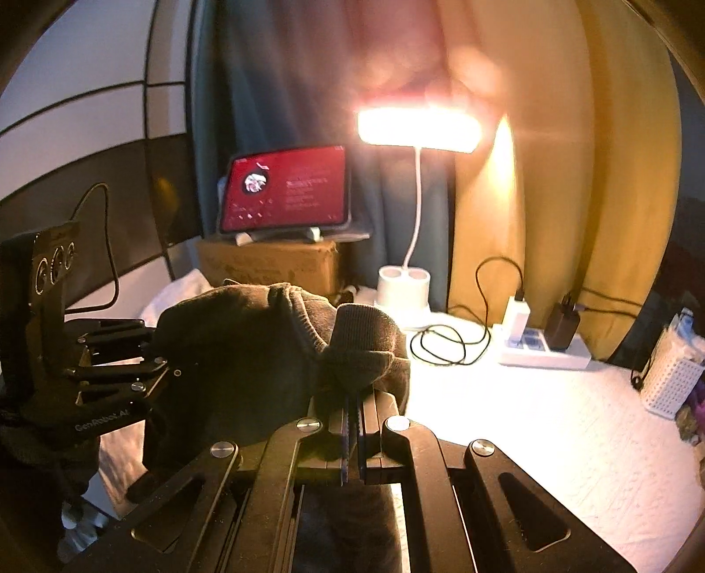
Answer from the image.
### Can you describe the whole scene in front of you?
My gripper is holding part of a dark brownish garment over a white-covered surface. Behind it are a lit lamp, a tablet propped on a cardboard box, and a power strip with chargers and cables plugged in. Dark blue-grey and yellow curtains hang at the back, and another black gripper-like device is on the left.

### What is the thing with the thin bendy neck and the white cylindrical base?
It is a desk lamp.

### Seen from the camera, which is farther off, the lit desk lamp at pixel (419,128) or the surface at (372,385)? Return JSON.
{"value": "lit desk lamp at pixel (419,128)"}

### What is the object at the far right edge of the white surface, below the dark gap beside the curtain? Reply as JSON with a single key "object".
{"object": "white perforated basket"}

